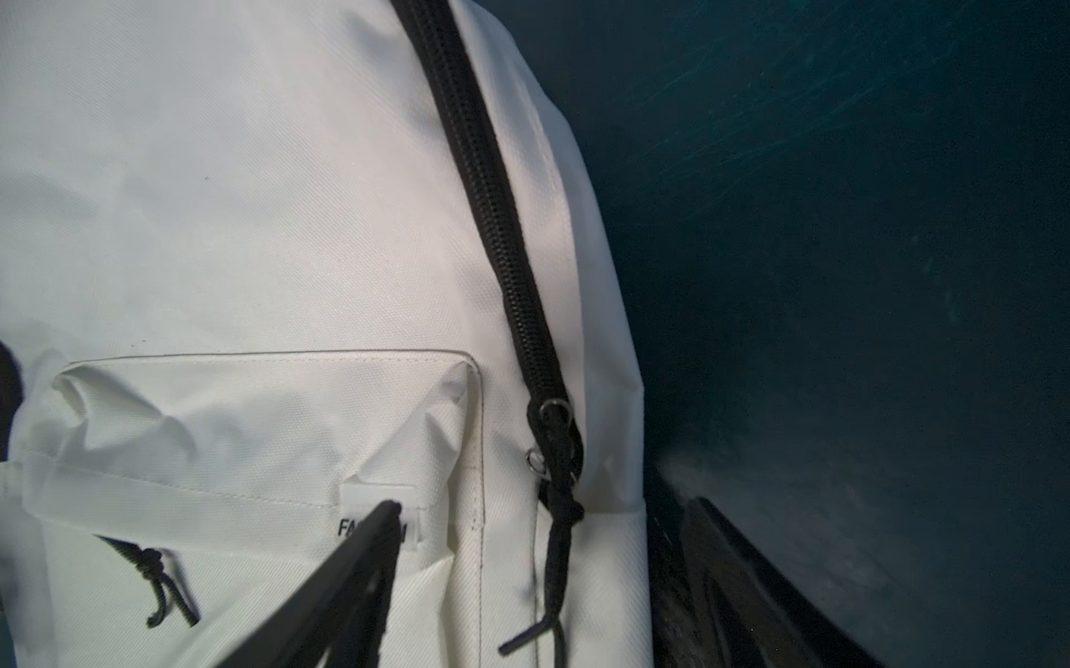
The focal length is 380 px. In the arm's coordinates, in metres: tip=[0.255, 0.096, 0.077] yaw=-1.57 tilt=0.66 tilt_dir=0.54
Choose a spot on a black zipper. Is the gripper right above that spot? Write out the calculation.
Black zipper: pixel (492, 203)
Spot straight below the gripper: (578, 506)
Gap right in the image ≈ -0.018 m
Gap up in the image ≈ 0.084 m
Image right, in the arm's axes = (cos(yaw), sin(yaw)) = (cos(-1.57), sin(-1.57)) = (0.001, -1.000)
Image up, in the arm's axes = (-sin(yaw), cos(yaw)) = (1.000, 0.001)
Move = gap right × image right + gap up × image up = -0.018 × (0.001, -1.000) + 0.084 × (1.000, 0.001) = (0.084, 0.018) m
Goal = tip + move = (0.255, 0.096) + (0.084, 0.018) = (0.339, 0.114) m
Distance to move = √(0.084² + 0.018²) = 0.086 m
Lined up (within 0.02 m)? 0.086 ≥ 0.02, so no
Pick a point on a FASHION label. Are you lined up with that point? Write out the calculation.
FASHION label: pixel (365, 497)
Spot straight below the gripper: (578, 506)
Gap right in the image ≈ -0.088 m
Gap up in the image ≈ -0.010 m, ignoring height (the point only appears above the landing spot because of the viewpoint)
Image right, in the arm's axes = (cos(yaw), sin(yaw)) = (cos(-1.57), sin(-1.57)) = (0.001, -1.000)
Image up, in the arm's axes = (-sin(yaw), cos(yaw)) = (1.000, 0.001)
Move = gap right × image right + gap up × image up = -0.088 × (0.001, -1.000) + (-0.010) × (1.000, 0.001) = (-0.010, 0.088) m
Goal = tip + move = (0.255, 0.096) + (-0.010, 0.088) = (0.245, 0.184) m
Distance to move = √((-0.010)² + 0.088²) = 0.089 m
Lined up (within 0.02 m)? 0.089 ≥ 0.02, so no
